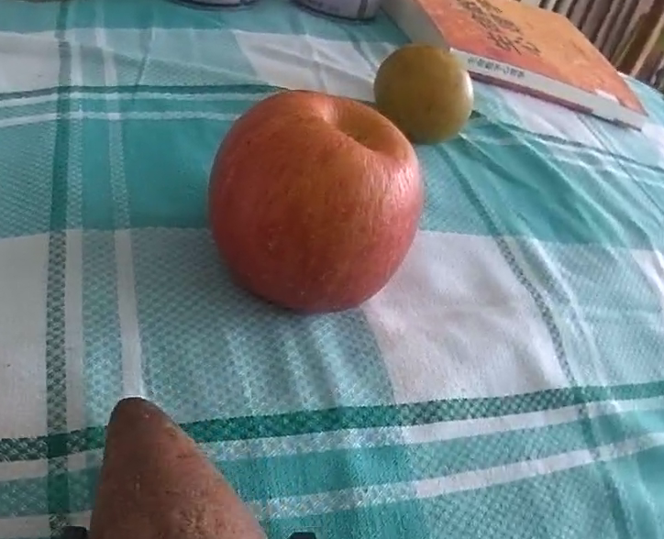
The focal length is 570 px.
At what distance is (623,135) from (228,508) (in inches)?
16.78

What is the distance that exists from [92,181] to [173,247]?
0.045m

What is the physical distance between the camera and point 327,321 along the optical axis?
0.181 metres

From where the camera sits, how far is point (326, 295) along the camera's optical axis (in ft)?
0.540

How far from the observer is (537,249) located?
0.246 metres

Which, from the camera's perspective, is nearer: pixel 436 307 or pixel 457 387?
pixel 457 387

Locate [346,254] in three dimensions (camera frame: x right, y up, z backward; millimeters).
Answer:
(4, 4, -155)

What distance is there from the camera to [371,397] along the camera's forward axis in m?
0.165

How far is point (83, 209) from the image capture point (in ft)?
0.604

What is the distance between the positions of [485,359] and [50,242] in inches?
5.95

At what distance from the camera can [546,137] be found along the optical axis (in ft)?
1.100

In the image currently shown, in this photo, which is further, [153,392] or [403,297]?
[403,297]

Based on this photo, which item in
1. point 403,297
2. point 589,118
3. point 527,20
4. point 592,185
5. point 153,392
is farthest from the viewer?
point 527,20

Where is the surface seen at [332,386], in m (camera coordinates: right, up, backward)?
(0.000, -0.034, -0.163)

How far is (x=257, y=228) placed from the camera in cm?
15.5

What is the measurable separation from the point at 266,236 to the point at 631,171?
31.3 centimetres

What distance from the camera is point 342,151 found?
15.0cm

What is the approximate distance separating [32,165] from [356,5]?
0.849 feet

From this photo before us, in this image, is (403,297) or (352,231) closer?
(352,231)

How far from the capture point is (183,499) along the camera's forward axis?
0.312 ft

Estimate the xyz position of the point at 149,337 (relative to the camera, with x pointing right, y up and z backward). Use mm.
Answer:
(-52, -19, -156)

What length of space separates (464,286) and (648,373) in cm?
9.7

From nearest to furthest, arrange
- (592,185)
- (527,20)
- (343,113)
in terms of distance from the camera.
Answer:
(343,113) → (592,185) → (527,20)
